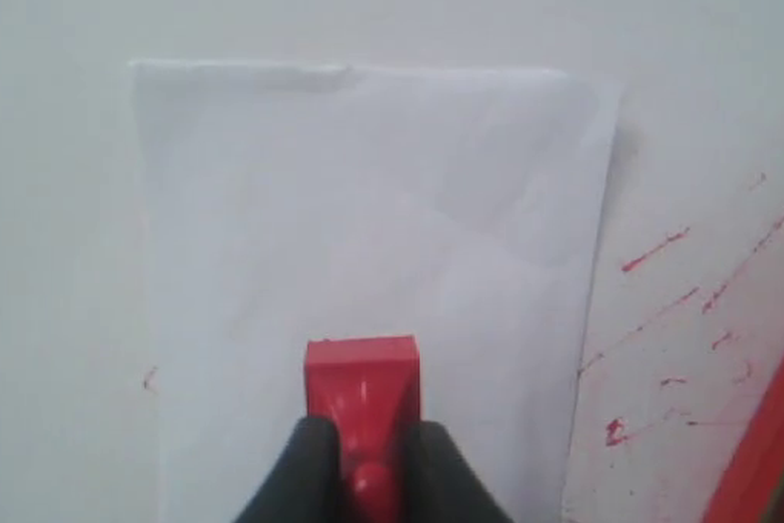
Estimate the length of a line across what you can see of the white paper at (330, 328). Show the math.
True size ≈ 10.4 cm
Edges: (156, 328), (583, 328)
Apparent size = 583 - 156 = 427 px
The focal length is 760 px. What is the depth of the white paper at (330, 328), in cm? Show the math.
Distance from the camera = focal length * true size / apparent size = 760 * 10.4 / 427 = 18.5 cm
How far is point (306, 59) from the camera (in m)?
0.17
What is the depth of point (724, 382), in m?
0.19
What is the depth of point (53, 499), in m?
0.19
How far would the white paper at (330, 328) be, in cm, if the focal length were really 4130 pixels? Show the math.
Distance from the camera = focal length * true size / apparent size = 4130 * 10.4 / 427 = 100.6 cm
